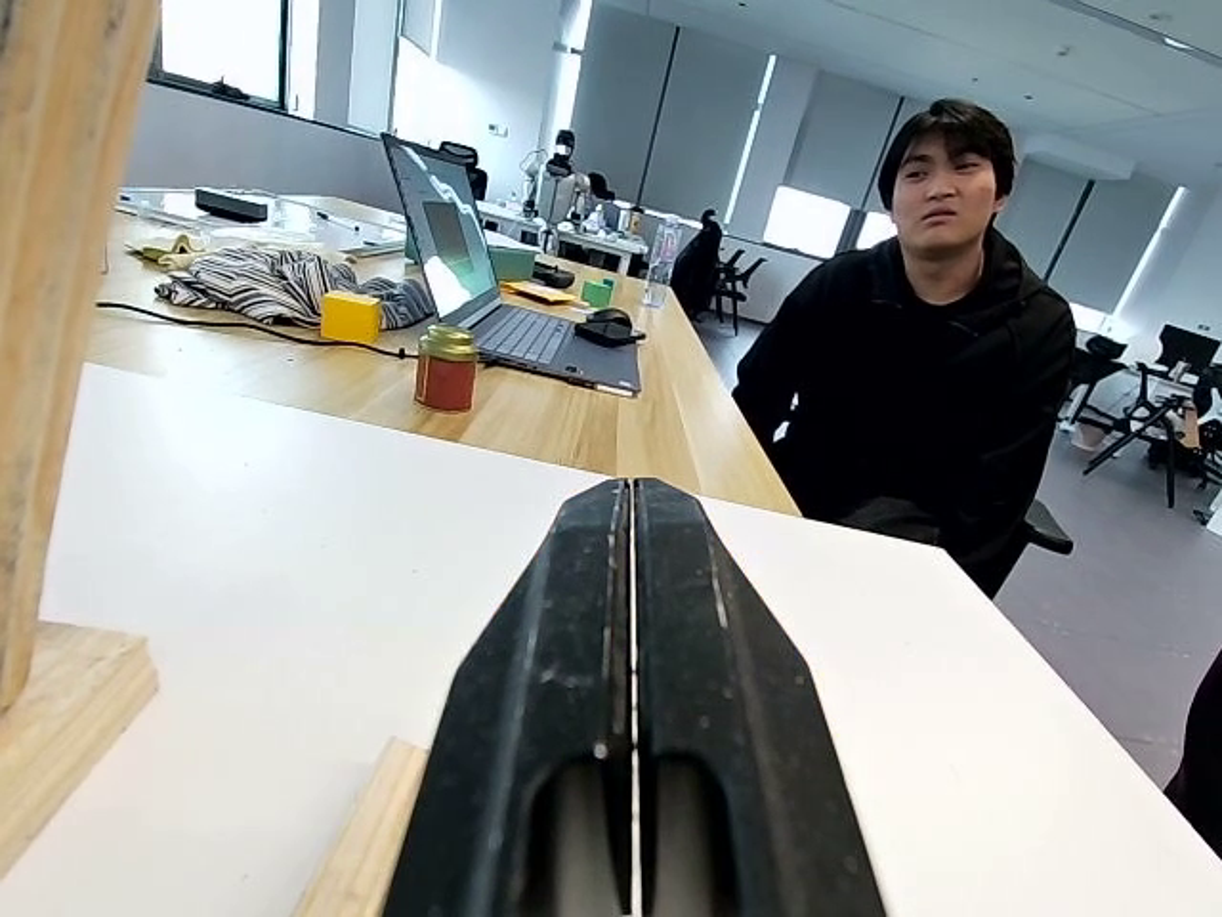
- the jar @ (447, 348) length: 0.075 m
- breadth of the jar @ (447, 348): 0.049 m
